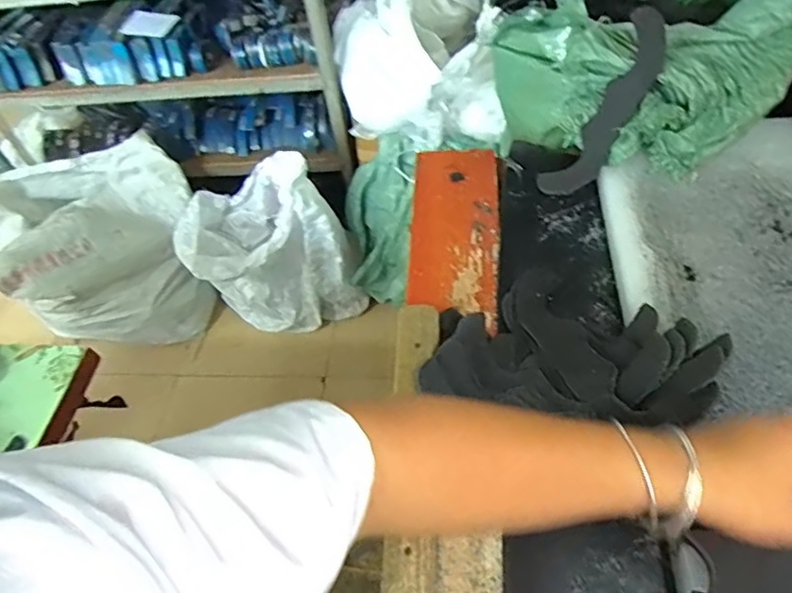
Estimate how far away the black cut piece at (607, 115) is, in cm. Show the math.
Endpoints: (656, 9), (549, 195)
Real size: about 26.6 cm
Size in the image = sqrt((656 - 549)^2 + (195 - 9)^2) = 215 px
Focal length: about 570 px
Distance from the camera = focal length * real size / size in the image = 570 * 26.6 / 215 = 70.5 cm
